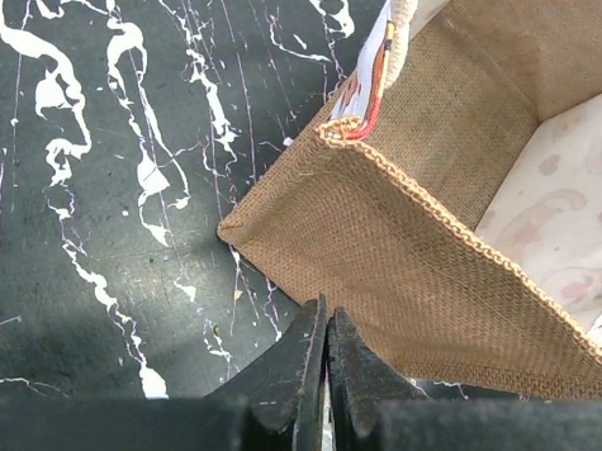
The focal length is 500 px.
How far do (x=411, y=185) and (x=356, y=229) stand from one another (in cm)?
3.7

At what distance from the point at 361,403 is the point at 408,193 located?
0.241 ft

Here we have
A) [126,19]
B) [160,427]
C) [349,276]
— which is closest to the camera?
[160,427]

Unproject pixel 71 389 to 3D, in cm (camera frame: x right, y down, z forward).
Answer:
(-10.8, 7.7, 23.5)

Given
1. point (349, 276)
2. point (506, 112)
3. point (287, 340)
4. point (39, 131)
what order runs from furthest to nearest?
point (506, 112), point (39, 131), point (349, 276), point (287, 340)

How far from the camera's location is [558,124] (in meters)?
0.318

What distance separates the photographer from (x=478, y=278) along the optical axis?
0.494 feet

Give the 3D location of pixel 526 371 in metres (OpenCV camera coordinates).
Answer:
(0.085, 0.055, 0.178)

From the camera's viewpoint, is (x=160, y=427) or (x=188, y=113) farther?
(x=188, y=113)

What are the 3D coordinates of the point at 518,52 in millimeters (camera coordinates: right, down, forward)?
(137, -108, 308)

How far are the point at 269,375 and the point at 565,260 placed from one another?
193 mm

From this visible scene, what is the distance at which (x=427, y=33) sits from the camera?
1.103ft

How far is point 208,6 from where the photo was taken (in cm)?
29.1

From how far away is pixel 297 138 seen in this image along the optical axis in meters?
0.287

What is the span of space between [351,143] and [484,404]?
0.342ft

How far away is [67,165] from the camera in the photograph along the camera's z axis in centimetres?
25.2

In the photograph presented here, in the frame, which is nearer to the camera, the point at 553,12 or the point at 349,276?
the point at 349,276

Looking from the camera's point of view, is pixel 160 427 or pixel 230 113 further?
pixel 230 113

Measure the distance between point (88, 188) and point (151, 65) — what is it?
75 mm

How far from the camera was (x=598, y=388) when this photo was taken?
0.518ft

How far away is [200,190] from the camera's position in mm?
271

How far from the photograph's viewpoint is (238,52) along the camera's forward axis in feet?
0.959

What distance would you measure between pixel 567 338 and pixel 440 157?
19.2 centimetres
